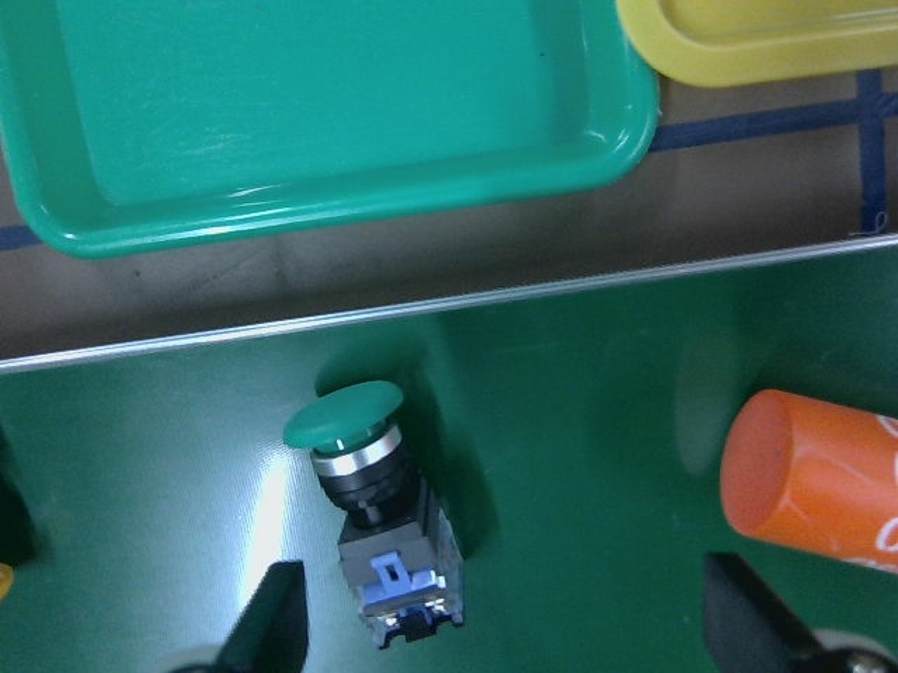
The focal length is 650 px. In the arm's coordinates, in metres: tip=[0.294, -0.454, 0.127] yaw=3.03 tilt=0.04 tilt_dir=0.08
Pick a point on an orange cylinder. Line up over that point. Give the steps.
Orange cylinder: pixel (808, 470)
Spot straight below the gripper: (494, 484)
Offset right in the picture ≈ 0.089 m
Offset up in the picture ≈ 0.015 m
Picture right, in the arm's axes = (cos(yaw), sin(yaw)) = (cos(3.03), sin(3.03)) = (-0.994, 0.111)
Picture up, in the arm's axes = (-sin(yaw), cos(yaw)) = (-0.111, -0.994)
Move = offset right * picture right + offset up * picture up = 0.089 * (-0.994, 0.111) + 0.015 * (-0.111, -0.994) = (-0.090, -0.005) m
New position = tip + move = (0.294, -0.454) + (-0.090, -0.005) = (0.204, -0.459) m
Distance to move = sqrt((-0.090)^2 + (-0.005)^2) = 0.090 m
Already lined up (within 0.02 m)? 0.090 >= 0.02, so no
